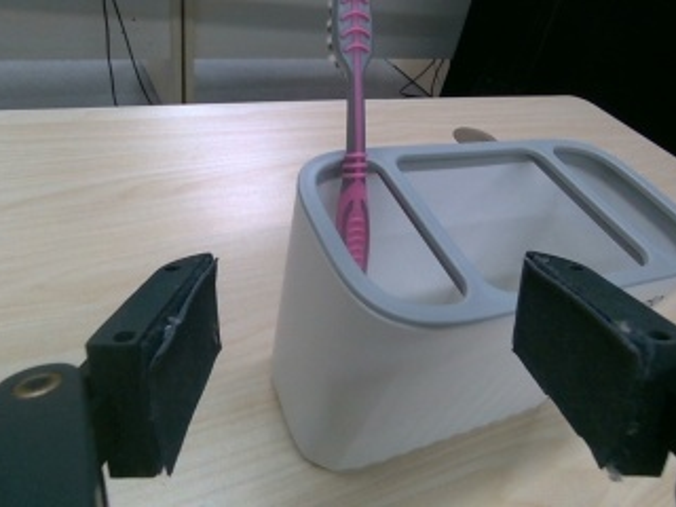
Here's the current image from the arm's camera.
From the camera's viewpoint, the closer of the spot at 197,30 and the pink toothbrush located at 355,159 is the pink toothbrush located at 355,159.
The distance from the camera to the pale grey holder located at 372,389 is 14.1 cm.
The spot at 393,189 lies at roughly 15.7 cm from the camera.
